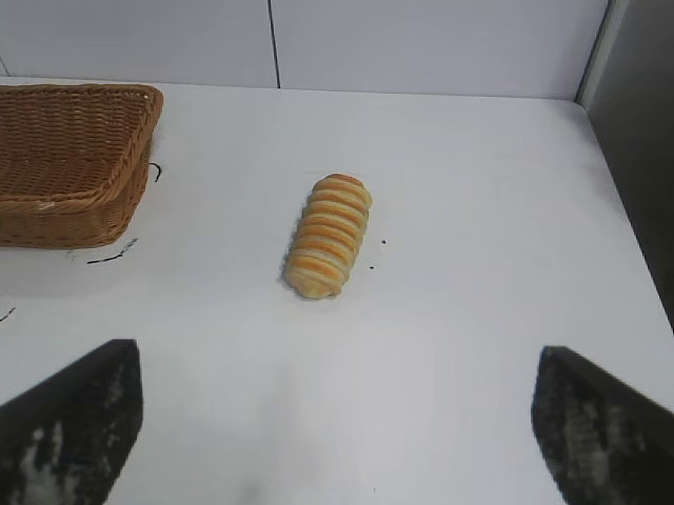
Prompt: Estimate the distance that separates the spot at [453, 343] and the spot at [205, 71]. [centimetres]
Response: 50.6 centimetres.

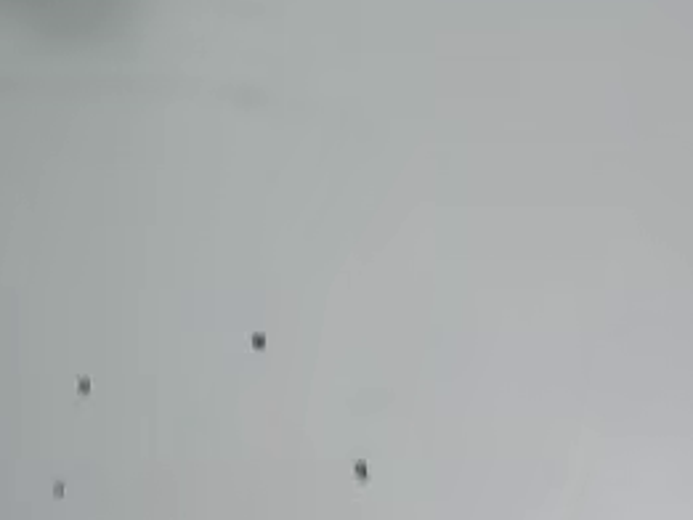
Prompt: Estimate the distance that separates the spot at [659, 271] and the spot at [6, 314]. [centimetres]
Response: 18.0 centimetres.

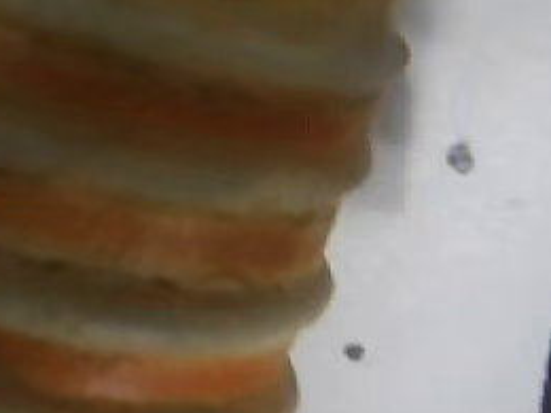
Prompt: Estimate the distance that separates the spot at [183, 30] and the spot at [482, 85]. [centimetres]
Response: 6.0 centimetres.

